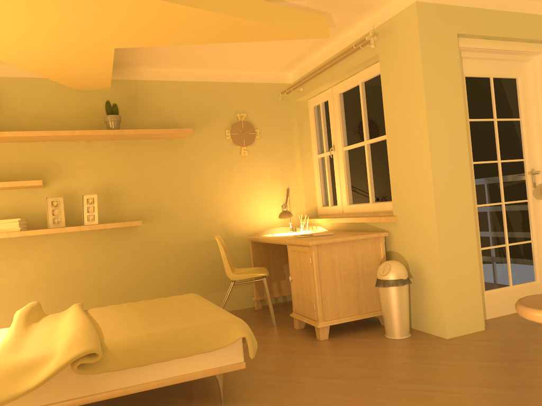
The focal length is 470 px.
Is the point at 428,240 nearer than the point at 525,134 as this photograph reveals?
Yes

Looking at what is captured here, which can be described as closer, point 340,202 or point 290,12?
point 290,12

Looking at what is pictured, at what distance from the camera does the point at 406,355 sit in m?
2.91

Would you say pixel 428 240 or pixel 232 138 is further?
pixel 232 138

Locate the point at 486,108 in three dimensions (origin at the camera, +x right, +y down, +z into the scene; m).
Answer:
(1.68, -0.74, 3.66)

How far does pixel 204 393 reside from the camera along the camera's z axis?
8.46ft

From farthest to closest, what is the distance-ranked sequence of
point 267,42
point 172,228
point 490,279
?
point 172,228, point 267,42, point 490,279

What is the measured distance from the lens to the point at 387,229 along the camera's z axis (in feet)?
12.1

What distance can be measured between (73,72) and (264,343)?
98.8 inches

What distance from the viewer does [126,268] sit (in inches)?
170

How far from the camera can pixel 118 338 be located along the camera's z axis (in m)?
2.25

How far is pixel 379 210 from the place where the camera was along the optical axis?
3.96 m

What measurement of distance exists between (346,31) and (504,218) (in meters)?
1.98

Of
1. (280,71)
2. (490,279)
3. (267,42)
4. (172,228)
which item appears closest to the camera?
(490,279)

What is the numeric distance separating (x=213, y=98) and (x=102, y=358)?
3125mm

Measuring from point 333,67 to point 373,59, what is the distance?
0.54m

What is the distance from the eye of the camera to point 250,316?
14.2 feet

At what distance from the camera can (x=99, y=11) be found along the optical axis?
2605mm

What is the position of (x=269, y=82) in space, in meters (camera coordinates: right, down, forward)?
(-0.01, -1.27, 4.94)

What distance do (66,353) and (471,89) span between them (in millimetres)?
3278

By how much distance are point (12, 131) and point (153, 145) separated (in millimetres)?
1186

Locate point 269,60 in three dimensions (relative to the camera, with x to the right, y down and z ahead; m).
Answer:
(-0.01, -1.37, 4.49)

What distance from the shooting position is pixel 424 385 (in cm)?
242
